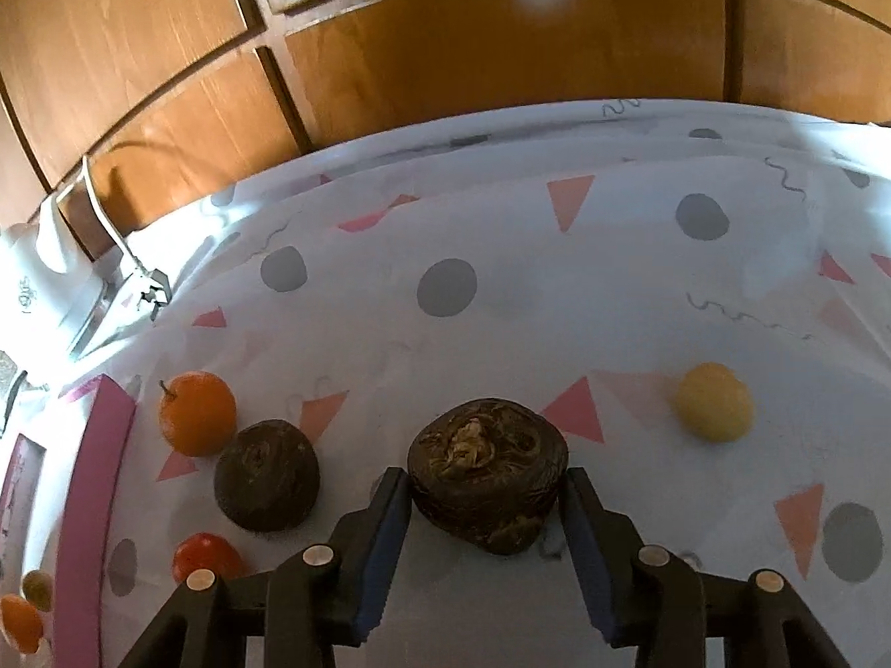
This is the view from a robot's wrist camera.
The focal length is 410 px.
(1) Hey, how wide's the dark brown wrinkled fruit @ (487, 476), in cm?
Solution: 4.5
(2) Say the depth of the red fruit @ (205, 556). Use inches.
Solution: 4.2
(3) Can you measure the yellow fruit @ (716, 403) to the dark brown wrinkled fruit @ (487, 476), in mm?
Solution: 79
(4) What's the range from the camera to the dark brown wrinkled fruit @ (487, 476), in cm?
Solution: 10.7
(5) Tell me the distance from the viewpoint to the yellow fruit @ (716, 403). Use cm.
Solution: 12.0
